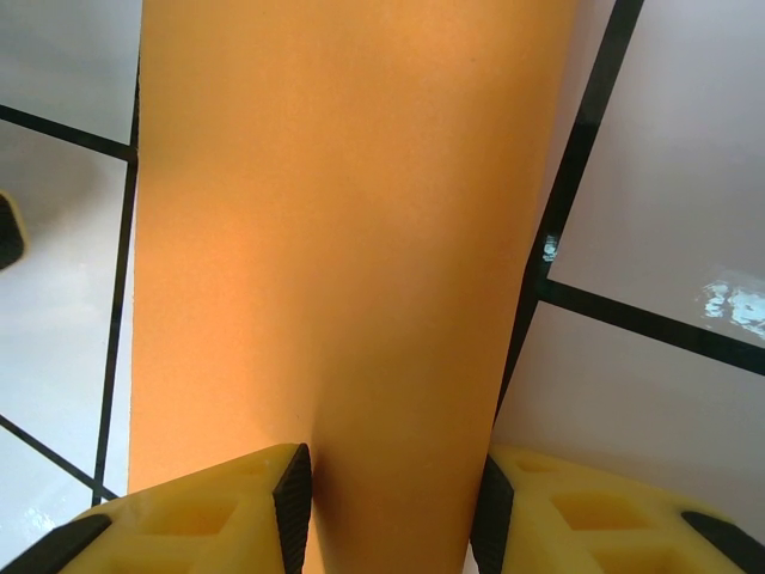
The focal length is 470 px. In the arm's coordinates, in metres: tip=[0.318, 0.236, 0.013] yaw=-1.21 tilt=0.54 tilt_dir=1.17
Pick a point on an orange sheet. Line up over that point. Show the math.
Orange sheet: at (343, 150)
Where the gripper would land: (392, 466)
Offset right in the image ≈ -0.007 m
Offset up in the image ≈ 0.060 m
Image right, in the arm's axes = (cos(yaw), sin(yaw)) = (cos(-1.21), sin(-1.21)) = (0.353, -0.936)
Image up, in the arm's axes = (-sin(yaw), cos(yaw)) = (0.936, 0.353)
Move = offset right * image right + offset up * image up = -0.007 * (0.353, -0.936) + 0.060 * (0.936, 0.353) = (0.054, 0.028) m
Target = tip + move = (0.318, 0.236) + (0.054, 0.028) = (0.372, 0.264) m
Distance to move = sqrt(0.054^2 + 0.028^2) = 0.061 m
Lined up before moving (within 0.02 m)? 0.061 >= 0.02, so no
